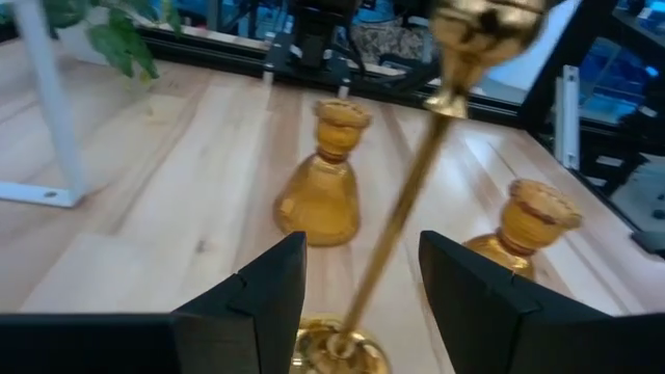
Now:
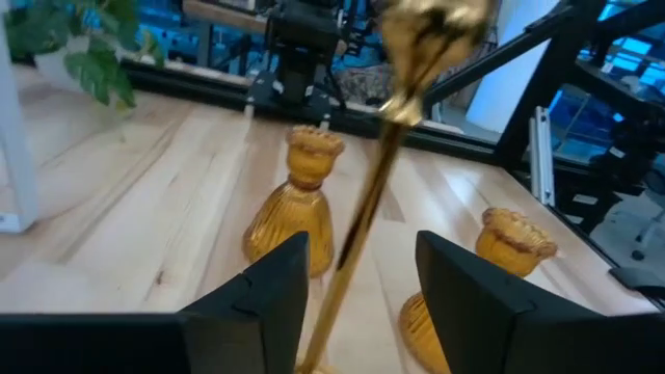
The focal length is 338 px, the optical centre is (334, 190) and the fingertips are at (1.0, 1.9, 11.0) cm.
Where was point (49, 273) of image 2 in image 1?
[103, 245]
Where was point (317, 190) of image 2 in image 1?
[344, 161]
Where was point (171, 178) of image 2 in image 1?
[201, 149]
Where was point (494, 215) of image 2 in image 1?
[521, 187]
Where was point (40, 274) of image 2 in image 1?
[95, 246]
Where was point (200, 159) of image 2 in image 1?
[225, 129]
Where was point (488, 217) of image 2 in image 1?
[516, 189]
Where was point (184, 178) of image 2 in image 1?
[212, 148]
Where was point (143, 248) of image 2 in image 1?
[183, 219]
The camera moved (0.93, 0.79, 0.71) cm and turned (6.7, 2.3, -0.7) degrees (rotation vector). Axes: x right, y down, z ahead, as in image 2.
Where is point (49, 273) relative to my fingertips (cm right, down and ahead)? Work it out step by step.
Same point in image 1: (103, 245)
Lens distortion: small
With the camera's turn undone = (103, 245) rotated by (-6.7, -2.3, 0.7) degrees = (75, 286)
Shift in x = 75 - 49 = 26 px
Pixels from centre = 75 - 334 = -259 px
Depth = (focal length * move right - pixels from centre * move ahead) / shift = (338 * 0.93 - (-259) * 0.71) / 26 = (314.34 - (-183.89)) / 26 = 498.23 / 26 = 19.2 cm
Right of the camera ~ -16.5 cm
Down from the camera ~ 4.8 cm
From the fingertips = (right, down, depth) - fingertips = (-16.5, 4.8, 19.2) - (1.0, 1.9, 11.0) = (-17.5, 2.9, 8.2) cm
Between the fingers? no
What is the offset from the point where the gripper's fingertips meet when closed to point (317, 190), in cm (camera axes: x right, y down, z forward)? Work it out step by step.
Same point in image 1: (344, 161)
Lens distortion: small
With the camera's turn undone = (344, 161) rotated by (-6.7, -2.3, 0.7) degrees = (331, 201)
Shift in x = 331 - 317 = 14 px
Pixels from centre = 331 - 334 = -3 px
Depth = (focal length * move right - pixels from centre * move ahead) / shift = (338 * 0.93 - (-3) * 0.71) / 14 = (314.34 - (-2.13)) / 14 = 316.47 / 14 = 22.6 cm
Right of the camera = (x - centre x) * depth / focal length = (317 - 334) * 22.6 / 338 = -1.1 cm
Down from the camera = (y - centre y) * depth / focal length = (190 - 190) * 22.6 / 338 = 0.0 cm
From the fingertips = (right, down, depth) - fingertips = (-1.1, 0.0, 22.6) - (1.0, 1.9, 11.0) = (-2.1, -1.9, 11.6) cm
Between the fingers? no
